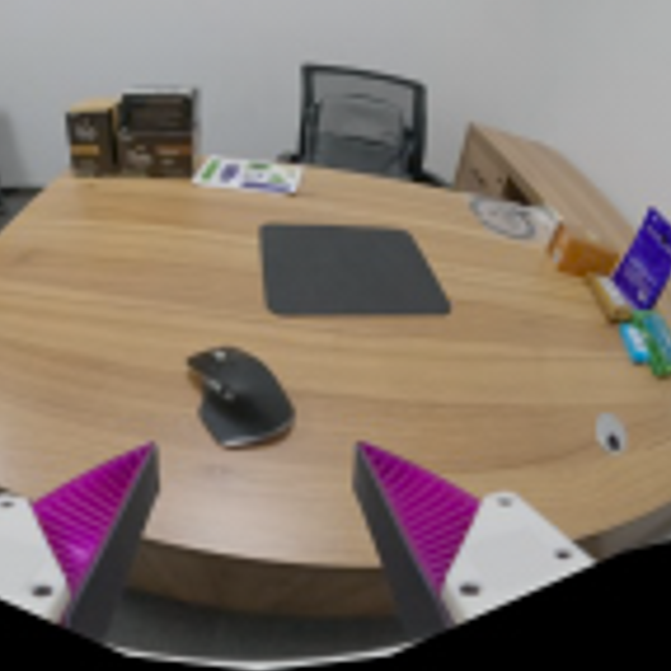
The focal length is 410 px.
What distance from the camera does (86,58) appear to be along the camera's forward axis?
1396mm

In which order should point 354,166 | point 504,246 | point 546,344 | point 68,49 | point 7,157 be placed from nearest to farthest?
point 546,344, point 504,246, point 354,166, point 68,49, point 7,157

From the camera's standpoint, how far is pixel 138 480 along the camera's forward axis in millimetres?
122

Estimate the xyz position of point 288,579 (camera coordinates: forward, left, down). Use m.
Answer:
(0.413, 0.040, 0.284)

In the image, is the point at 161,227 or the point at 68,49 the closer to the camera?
the point at 161,227

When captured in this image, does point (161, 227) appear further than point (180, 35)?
No

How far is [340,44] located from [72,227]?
1537 mm

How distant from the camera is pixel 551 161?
131.2 cm

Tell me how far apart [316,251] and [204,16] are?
1574 millimetres

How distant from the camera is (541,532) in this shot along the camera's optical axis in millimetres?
90

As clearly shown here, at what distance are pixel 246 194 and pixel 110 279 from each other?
0.311m

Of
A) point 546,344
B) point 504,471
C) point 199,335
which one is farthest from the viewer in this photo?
point 546,344

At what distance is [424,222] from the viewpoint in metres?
0.730

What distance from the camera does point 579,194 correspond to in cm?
110.7

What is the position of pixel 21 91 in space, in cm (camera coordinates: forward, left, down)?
(143.2, 165.5, -132.5)

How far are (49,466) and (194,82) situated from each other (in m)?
1.872

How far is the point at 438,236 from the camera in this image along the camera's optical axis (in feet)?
2.310

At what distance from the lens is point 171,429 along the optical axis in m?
0.359

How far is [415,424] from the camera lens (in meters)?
0.420

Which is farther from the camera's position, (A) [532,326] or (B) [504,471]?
(A) [532,326]

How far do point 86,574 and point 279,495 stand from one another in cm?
28.2

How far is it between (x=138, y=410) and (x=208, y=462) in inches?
3.52

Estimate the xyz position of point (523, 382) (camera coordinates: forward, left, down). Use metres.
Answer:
(0.490, -0.245, 0.064)
